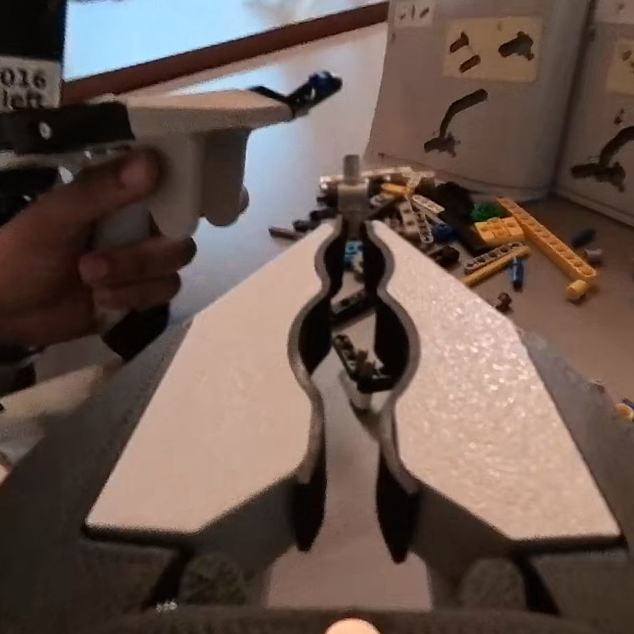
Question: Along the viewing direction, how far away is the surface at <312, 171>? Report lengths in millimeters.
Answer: Depth: 448 mm.

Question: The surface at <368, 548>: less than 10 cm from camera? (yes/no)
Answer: No

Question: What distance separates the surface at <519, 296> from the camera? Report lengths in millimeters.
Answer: I'd estimate 277 mm.

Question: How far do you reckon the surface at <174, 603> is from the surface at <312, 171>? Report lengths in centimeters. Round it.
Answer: About 41 cm, straight-line.

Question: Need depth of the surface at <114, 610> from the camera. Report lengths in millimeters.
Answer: The surface at <114, 610> sits about 61 mm away.

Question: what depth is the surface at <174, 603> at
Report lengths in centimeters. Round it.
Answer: Roughly 6 cm.

